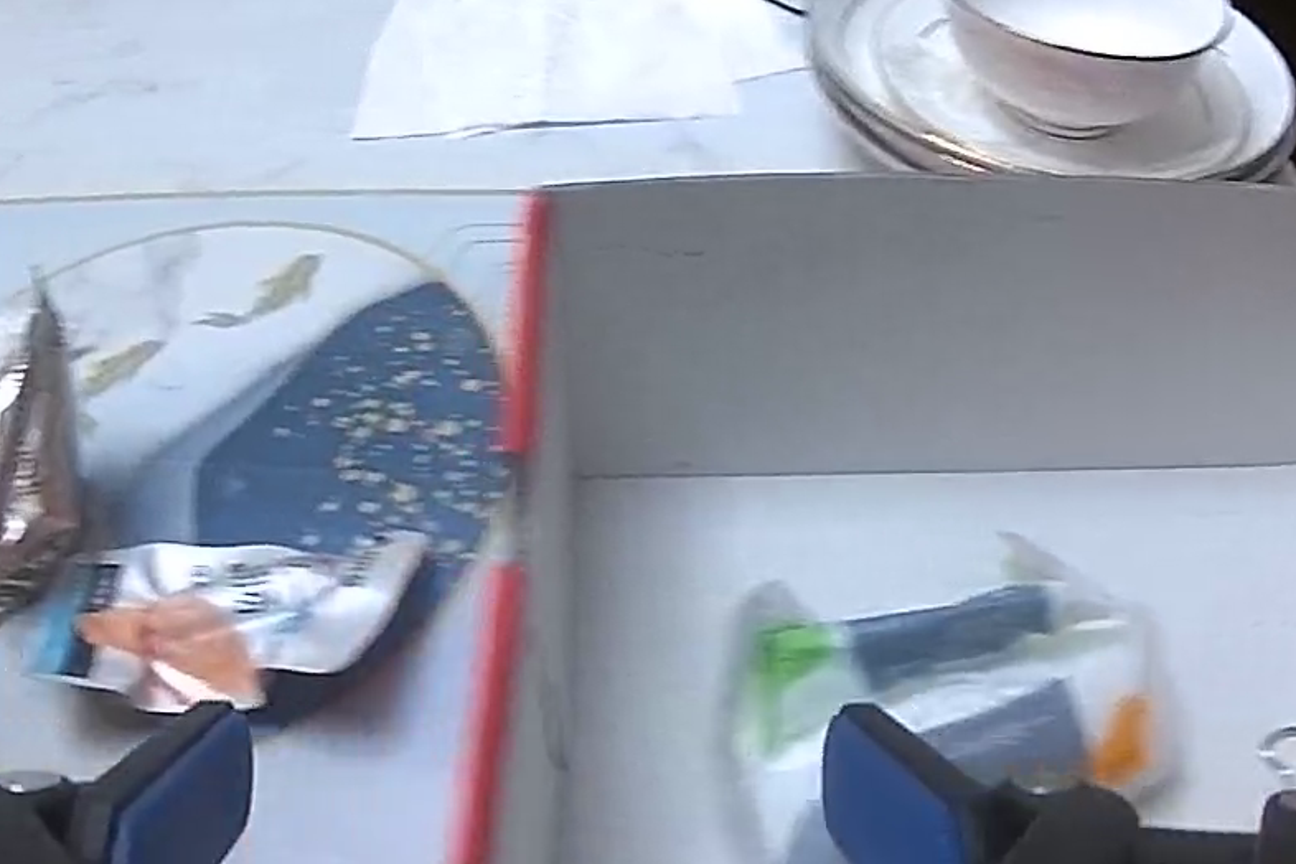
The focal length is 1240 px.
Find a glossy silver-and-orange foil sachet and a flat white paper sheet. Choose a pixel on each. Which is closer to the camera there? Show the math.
Glossy silver-and-orange foil sachet: pixel (221, 605), depth: about 34.0 cm
Flat white paper sheet: pixel (551, 51), depth: about 55.4 cm
Depths: 34.0 < 55.4
Answer: glossy silver-and-orange foil sachet
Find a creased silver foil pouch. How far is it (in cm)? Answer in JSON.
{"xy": [7, 447], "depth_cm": 33.5}
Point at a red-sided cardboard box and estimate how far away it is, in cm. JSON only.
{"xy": [1064, 368], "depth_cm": 34.5}
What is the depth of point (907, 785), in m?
0.11
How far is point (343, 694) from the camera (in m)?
0.34
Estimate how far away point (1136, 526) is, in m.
0.35
